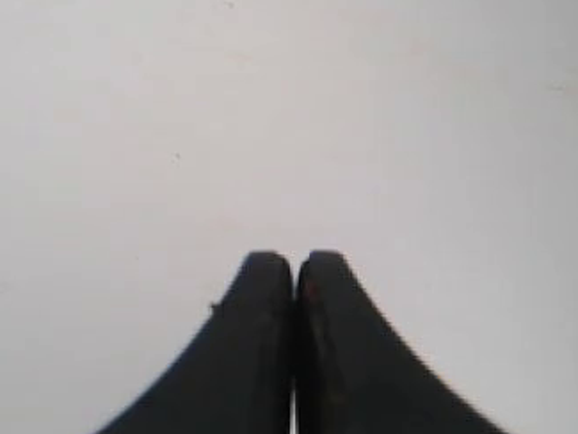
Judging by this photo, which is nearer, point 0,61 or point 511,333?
point 511,333

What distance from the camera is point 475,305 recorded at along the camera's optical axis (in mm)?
398

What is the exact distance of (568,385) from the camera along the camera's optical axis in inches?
14.43

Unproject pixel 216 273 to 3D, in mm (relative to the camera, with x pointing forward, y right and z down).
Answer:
(410, -34, 26)

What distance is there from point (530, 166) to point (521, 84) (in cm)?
8.3

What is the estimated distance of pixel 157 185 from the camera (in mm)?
456

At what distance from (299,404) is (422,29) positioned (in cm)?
50.6

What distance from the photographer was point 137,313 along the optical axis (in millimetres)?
391

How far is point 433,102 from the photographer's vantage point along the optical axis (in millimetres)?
518

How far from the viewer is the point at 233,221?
1.434ft

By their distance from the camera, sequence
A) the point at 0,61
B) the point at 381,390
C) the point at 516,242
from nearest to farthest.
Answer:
the point at 381,390 < the point at 516,242 < the point at 0,61

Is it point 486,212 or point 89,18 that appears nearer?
point 486,212

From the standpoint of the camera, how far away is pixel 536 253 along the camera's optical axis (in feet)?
1.386

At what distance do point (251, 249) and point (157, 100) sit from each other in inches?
5.50

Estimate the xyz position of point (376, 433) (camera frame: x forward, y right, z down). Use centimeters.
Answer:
(7.4, 0.7, 1.7)

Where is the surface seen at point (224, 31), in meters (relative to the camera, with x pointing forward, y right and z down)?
(0.578, -0.043, -0.124)

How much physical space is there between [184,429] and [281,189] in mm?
383

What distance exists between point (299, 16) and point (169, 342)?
292 millimetres

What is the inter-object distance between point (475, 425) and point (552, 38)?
54.4cm

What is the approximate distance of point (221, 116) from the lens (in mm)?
504

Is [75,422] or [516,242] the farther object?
[516,242]

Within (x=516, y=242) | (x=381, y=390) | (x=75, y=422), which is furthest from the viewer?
(x=516, y=242)

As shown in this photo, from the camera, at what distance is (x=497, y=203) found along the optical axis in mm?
450
